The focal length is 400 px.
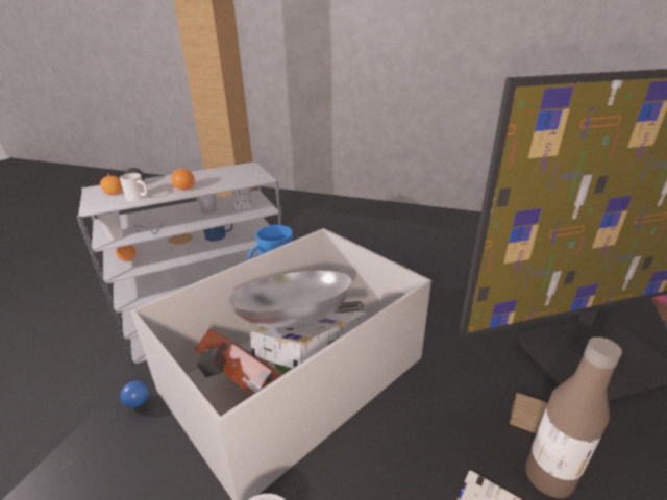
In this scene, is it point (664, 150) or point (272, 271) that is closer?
point (664, 150)

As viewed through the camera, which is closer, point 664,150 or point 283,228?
point 664,150

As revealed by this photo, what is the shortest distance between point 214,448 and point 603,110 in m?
0.612

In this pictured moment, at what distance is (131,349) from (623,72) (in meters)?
1.861

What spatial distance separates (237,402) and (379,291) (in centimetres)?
31.0

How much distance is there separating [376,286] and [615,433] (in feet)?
1.381

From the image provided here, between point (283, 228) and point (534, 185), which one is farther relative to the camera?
point (283, 228)

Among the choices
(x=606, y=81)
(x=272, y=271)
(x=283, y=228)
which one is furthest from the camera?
(x=283, y=228)

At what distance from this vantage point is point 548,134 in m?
0.461

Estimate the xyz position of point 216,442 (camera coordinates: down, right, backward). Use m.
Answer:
(0.224, -0.136, -0.465)

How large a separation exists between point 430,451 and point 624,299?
0.405 metres

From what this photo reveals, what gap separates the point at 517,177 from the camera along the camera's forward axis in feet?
1.569

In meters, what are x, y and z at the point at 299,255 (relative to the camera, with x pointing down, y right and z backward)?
(0.011, -0.066, -0.784)

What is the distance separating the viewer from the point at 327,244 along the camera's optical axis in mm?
810

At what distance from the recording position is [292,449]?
0.540 meters

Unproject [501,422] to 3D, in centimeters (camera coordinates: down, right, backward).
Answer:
(26.3, 25.7, -61.0)

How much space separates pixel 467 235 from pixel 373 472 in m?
0.754

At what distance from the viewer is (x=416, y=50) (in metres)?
2.555

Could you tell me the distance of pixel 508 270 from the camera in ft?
1.803

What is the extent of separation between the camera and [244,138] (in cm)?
212.2

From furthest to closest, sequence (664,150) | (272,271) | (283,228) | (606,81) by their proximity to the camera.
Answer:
(283,228) → (272,271) → (664,150) → (606,81)

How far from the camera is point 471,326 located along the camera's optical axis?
1.922 feet

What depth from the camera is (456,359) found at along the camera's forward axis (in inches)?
28.46
